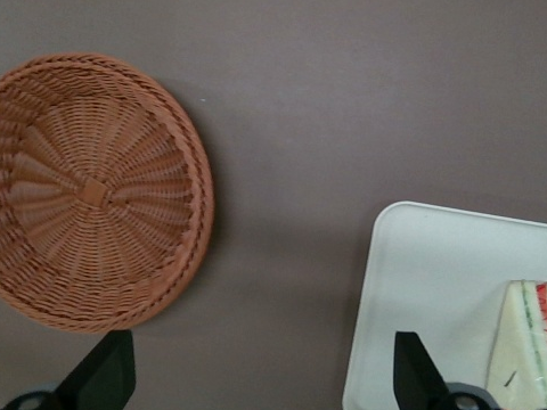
Locate any tray and estimate the distance from the camera (mm). (Use null if it's out of view.)

(433, 281), 475 mm

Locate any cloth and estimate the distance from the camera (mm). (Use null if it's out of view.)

null

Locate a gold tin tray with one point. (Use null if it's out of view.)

null

Find the distance between the spot at pixel (210, 80) and the camera. Tell me briefly.

Somewhere near 489 mm.

